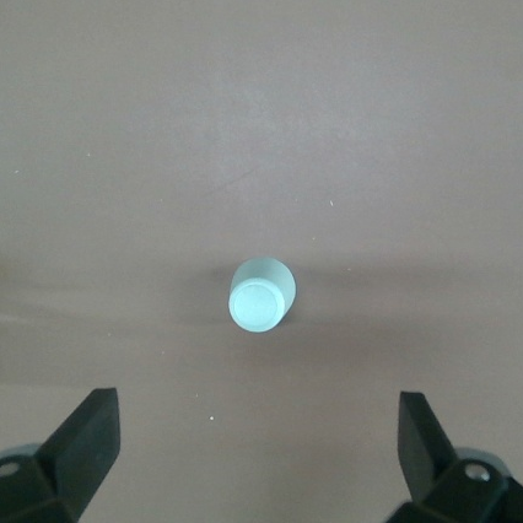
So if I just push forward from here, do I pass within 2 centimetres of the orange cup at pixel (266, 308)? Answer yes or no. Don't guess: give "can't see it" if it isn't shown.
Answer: can't see it
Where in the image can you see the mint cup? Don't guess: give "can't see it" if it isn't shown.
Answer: (263, 294)
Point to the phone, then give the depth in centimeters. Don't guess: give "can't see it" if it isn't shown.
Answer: can't see it
